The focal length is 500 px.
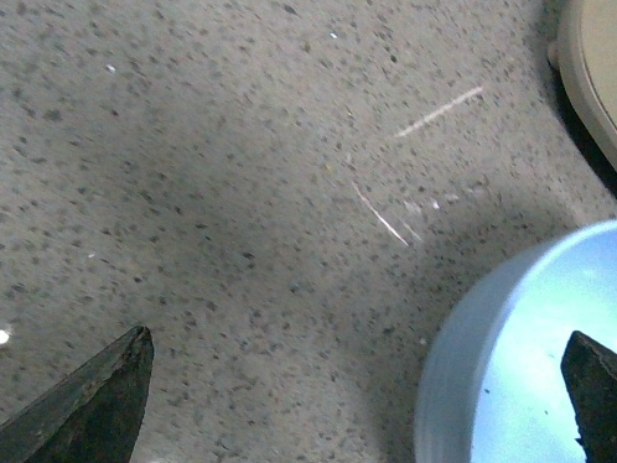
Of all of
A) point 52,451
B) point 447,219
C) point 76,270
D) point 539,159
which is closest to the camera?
point 52,451

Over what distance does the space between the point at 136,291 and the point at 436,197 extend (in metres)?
0.112

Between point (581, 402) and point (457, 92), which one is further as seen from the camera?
point (457, 92)

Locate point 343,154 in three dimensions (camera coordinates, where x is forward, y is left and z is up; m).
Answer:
(0.175, -0.012, 0.027)

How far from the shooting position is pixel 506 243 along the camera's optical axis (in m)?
0.198

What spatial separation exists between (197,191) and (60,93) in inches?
1.84

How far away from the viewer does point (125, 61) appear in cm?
15.1

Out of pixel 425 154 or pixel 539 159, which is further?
pixel 539 159

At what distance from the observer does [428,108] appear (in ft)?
0.630

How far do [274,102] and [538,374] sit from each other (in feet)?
0.472

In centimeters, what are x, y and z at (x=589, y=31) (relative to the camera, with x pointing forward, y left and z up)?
(18.7, -10.5, 7.5)

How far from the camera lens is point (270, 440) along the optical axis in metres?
0.149

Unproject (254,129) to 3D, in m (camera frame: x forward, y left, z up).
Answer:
(0.163, 0.018, 0.033)

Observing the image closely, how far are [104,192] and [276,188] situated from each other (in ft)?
0.172

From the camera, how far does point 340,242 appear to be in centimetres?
16.9

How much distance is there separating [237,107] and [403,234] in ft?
0.238

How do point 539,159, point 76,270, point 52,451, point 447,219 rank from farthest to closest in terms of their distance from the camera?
point 539,159
point 447,219
point 76,270
point 52,451

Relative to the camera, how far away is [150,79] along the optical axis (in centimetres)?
15.3

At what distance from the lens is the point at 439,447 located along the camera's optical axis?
0.406 feet

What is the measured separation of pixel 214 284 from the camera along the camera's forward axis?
0.492 feet

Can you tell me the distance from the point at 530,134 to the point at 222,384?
0.162 meters

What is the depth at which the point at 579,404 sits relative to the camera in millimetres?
94

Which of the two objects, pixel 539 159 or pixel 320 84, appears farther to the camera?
pixel 539 159
